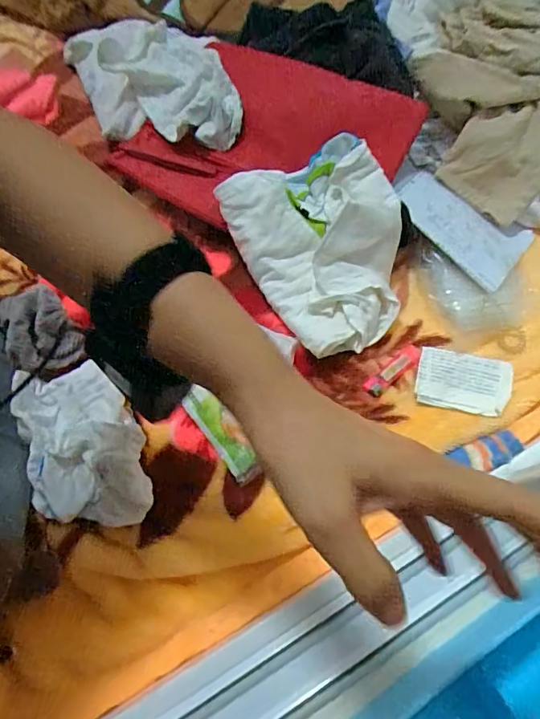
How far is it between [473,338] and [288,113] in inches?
15.72

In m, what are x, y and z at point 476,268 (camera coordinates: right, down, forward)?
(0.253, -0.112, 0.596)

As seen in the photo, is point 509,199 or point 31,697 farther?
point 509,199

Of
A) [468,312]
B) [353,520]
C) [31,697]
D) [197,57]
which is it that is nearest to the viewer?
[353,520]

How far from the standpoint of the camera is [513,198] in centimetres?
62.6

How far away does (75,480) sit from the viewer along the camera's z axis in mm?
482

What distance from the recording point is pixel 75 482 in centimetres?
48.1

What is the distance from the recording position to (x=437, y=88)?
2.012ft

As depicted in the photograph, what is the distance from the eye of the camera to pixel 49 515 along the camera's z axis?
0.473 meters

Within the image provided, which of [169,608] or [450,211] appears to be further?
[450,211]

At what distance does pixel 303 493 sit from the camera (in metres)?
0.200

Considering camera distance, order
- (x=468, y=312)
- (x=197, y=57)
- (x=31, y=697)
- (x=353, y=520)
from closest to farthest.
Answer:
(x=353, y=520), (x=31, y=697), (x=468, y=312), (x=197, y=57)

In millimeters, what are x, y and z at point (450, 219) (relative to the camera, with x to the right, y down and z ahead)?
(225, -175, 604)

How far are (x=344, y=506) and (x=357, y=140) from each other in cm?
48.8

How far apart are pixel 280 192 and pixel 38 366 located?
33.3cm

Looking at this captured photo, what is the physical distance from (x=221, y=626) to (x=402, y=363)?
1.099ft

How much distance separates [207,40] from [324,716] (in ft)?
2.590

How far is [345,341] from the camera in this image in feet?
1.820

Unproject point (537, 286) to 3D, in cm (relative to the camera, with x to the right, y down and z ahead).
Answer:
(33.8, -9.3, 61.1)

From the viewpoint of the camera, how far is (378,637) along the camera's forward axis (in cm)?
40.8

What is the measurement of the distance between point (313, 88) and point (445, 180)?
0.209 m

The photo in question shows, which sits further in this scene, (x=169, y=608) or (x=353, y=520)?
(x=169, y=608)

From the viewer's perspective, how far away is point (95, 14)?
27.57 inches
